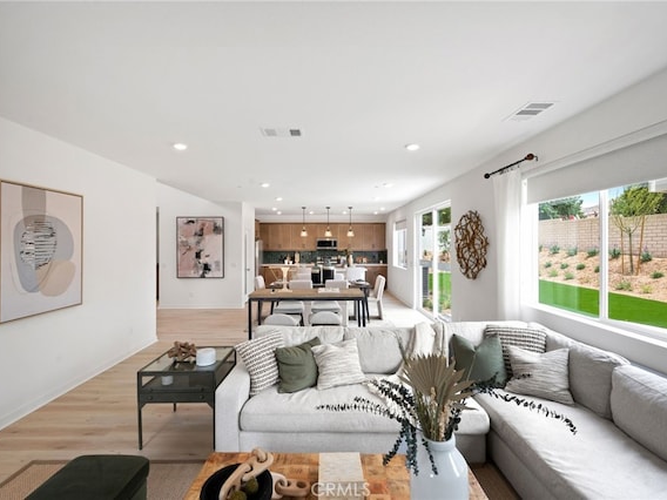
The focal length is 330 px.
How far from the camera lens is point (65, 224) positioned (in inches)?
133

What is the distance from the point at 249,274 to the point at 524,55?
810 cm

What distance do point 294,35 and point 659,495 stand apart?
274cm

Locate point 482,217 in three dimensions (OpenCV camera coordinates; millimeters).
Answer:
(1943, -423, 4316)

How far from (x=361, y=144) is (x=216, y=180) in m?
2.84

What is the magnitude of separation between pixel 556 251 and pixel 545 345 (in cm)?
106

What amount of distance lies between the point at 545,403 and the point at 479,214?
262cm

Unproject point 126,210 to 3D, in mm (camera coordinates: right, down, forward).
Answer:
(-2847, -540, 4464)

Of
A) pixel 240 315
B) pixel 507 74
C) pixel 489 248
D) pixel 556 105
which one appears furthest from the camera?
pixel 240 315

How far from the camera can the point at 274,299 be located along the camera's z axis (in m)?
4.95

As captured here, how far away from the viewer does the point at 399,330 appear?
120 inches

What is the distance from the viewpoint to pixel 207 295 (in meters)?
8.00

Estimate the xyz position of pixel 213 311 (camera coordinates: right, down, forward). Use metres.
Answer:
(-2.82, 1.44, 7.64)

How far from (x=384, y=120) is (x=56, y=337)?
12.7ft

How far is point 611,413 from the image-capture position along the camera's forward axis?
6.87 ft

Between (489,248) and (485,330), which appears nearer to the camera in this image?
(485,330)

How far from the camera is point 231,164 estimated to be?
14.2 ft

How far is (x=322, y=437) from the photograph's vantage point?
221 cm

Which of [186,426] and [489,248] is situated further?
[489,248]

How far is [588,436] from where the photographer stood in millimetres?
1914

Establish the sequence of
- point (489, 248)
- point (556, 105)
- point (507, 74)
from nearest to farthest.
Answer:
point (507, 74) → point (556, 105) → point (489, 248)

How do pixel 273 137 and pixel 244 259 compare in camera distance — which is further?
pixel 244 259

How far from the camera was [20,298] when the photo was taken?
113 inches
